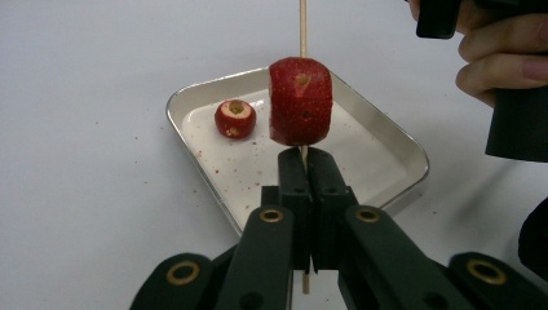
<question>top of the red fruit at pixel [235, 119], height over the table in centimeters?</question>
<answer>2.1</answer>
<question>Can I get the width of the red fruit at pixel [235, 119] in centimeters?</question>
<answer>2.8</answer>
